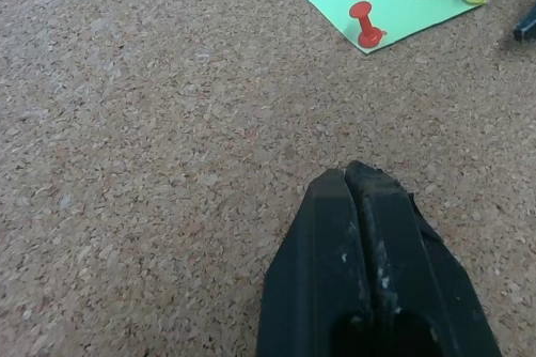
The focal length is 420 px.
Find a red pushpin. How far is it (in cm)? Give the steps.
Location: (371, 35)
Edges: (355, 3), (374, 46)
Span in the image = sqrt((374 - 355)^2 + (46 - 3)^2) = 47 px
Real span ≈ 1.5 cm
Distance from the camera = focal length * real span / span in the image = 420 * 1.5 / 47 = 13.4 cm
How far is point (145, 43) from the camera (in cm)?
13.4
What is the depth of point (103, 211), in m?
0.102
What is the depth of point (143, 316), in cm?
8.8
